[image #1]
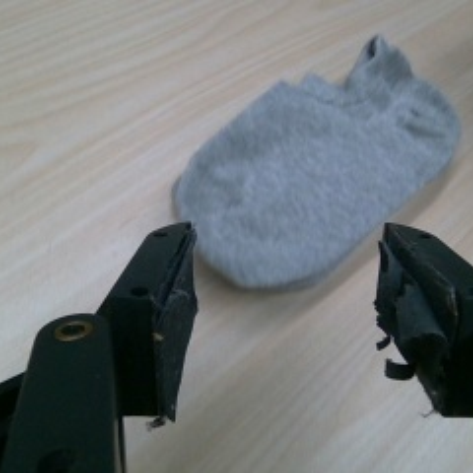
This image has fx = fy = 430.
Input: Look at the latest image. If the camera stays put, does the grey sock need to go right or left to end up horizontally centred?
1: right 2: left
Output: 2
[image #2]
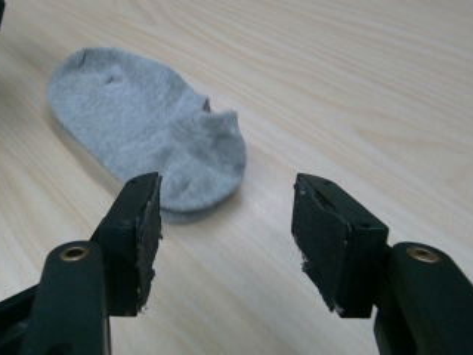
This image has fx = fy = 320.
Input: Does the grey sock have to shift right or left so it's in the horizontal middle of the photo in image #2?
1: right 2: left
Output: 1
